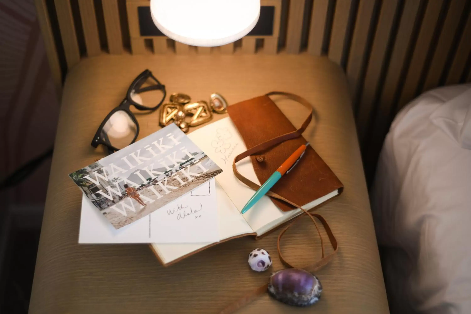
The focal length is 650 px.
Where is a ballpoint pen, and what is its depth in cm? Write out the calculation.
Pixel: (276, 176)
Endpoints: (240, 213), (308, 142)
Span in pixels = sqrt((308 - 240)^2 + (213 - 142)^2) = 98 px
Actual span: about 10.4 cm
Distance from the camera = focal length * actual span / span in pixels = 650 * 10.4 / 98 = 69.0 cm
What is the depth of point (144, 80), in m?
0.807
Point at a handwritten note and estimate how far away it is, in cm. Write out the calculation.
Pixel: (160, 221)
Endpoints: (80, 233), (217, 214)
Span in pixels = sqrt((217 - 80)^2 + (233 - 214)^2) = 138 px
Actual span: about 13.7 cm
Distance from the camera = focal length * actual span / span in pixels = 650 * 13.7 / 138 = 64.5 cm
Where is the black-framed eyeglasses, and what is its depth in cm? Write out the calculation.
Pixel: (123, 117)
Endpoints: (96, 147), (156, 79)
Span in pixels = sqrt((156 - 96)^2 + (147 - 79)^2) = 91 px
Actual span: about 10.5 cm
Distance from the camera = focal length * actual span / span in pixels = 650 * 10.5 / 91 = 75.0 cm
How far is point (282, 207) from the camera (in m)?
0.669
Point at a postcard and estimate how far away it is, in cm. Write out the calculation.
Pixel: (145, 175)
Endpoints: (87, 196), (206, 154)
Span in pixels = sqrt((206 - 87)^2 + (196 - 154)^2) = 126 px
Actual span: about 13.4 cm
Distance from the camera = focal length * actual span / span in pixels = 650 * 13.4 / 126 = 69.1 cm
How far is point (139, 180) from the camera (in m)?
0.685
